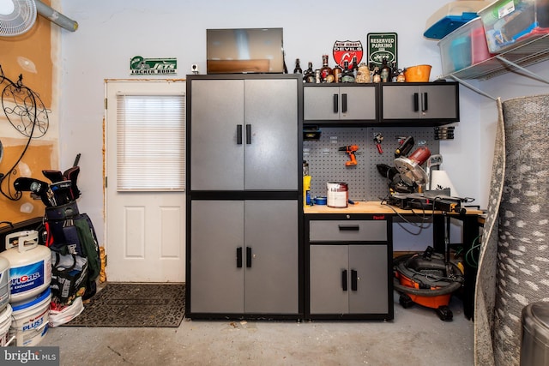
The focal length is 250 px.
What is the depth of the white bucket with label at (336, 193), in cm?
211.1
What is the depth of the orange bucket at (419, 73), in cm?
223.4
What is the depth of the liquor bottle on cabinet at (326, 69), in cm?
230.3
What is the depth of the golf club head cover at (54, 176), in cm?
214.1
